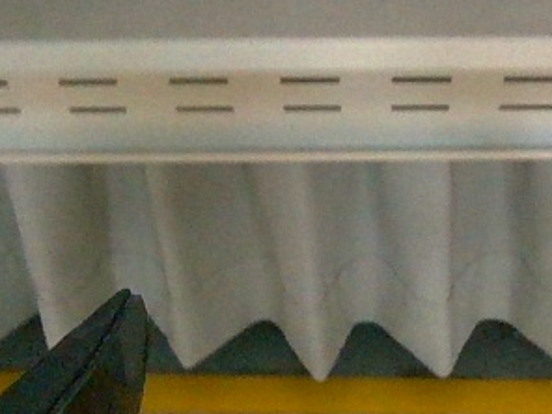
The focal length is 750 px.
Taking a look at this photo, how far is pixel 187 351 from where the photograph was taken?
725 millimetres

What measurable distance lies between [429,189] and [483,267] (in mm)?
103

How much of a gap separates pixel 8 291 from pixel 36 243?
67 mm

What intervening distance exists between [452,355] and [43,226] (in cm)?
40.2

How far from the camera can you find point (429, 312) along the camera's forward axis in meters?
0.713

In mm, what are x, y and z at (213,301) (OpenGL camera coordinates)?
(-59, -91, -752)

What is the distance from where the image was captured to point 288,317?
2.436 ft

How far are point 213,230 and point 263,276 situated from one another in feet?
0.228

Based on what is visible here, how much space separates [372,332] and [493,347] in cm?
13.0

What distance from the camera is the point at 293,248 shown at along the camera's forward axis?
0.743 meters

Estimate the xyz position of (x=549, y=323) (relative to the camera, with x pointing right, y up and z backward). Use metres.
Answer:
(0.257, -0.110, -0.691)

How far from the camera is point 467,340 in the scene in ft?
2.457

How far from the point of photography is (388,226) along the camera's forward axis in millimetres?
761

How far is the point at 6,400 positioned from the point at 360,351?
0.757 meters

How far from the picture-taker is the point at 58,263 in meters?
0.751

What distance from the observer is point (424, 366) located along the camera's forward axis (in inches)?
31.97

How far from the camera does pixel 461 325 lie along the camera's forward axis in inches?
27.77

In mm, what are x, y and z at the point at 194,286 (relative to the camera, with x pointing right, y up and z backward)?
(-78, -77, -760)
